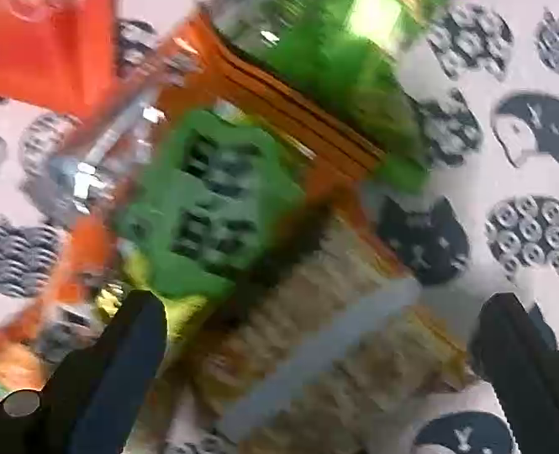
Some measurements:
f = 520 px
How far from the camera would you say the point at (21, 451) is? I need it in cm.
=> Maybe 7 cm.
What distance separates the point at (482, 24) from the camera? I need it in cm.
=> Somewhere near 21 cm.
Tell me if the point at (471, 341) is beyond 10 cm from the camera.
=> yes
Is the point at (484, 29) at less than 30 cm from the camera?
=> yes
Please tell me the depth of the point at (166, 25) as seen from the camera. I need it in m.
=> 0.21 m, roughly.
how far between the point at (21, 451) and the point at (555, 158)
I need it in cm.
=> Best guess: 21 cm.
